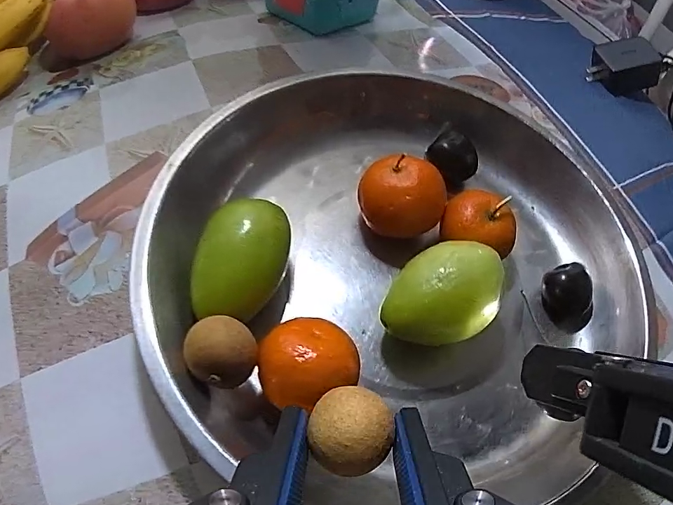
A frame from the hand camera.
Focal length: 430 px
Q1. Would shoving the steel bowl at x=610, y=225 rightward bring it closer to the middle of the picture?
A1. no

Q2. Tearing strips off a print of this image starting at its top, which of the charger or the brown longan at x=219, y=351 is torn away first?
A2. the charger

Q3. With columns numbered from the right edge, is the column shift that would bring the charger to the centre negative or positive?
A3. positive

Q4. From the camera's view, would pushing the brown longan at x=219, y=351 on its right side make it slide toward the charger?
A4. no

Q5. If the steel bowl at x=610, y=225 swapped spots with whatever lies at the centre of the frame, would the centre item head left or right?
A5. right

